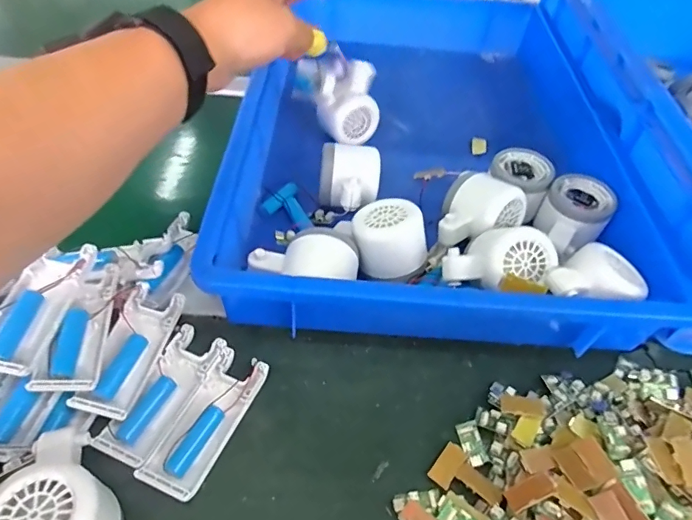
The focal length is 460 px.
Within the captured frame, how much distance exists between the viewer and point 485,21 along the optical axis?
690 mm

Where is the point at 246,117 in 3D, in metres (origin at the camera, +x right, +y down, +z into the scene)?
(-0.091, -0.127, 0.433)

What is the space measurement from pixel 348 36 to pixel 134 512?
652mm

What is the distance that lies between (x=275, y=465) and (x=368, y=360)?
0.351 ft

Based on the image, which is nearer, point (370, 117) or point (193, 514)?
point (193, 514)

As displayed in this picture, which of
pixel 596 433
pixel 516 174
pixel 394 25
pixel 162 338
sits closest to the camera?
pixel 596 433

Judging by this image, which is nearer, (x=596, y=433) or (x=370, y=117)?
(x=596, y=433)

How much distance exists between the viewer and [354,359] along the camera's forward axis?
362 mm

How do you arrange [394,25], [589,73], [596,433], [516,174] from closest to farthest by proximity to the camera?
[596,433], [516,174], [589,73], [394,25]

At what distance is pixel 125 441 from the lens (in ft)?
0.98

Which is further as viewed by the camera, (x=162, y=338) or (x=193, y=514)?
(x=162, y=338)

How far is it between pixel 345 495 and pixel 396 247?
7.38 inches

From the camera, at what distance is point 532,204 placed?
447 mm

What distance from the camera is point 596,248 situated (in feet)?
1.20

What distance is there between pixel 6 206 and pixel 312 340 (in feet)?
0.72

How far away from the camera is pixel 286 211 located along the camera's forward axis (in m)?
0.46

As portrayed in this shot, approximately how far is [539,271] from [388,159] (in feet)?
0.76

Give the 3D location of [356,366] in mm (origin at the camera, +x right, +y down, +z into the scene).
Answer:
(8, 85, 359)

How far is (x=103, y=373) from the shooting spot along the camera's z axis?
12.45 inches

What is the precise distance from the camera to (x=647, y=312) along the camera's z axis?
12.46 inches

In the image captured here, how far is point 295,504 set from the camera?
0.947 ft

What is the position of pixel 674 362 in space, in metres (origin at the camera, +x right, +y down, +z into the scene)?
(0.269, 0.085, 0.374)

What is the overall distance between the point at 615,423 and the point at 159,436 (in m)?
0.32
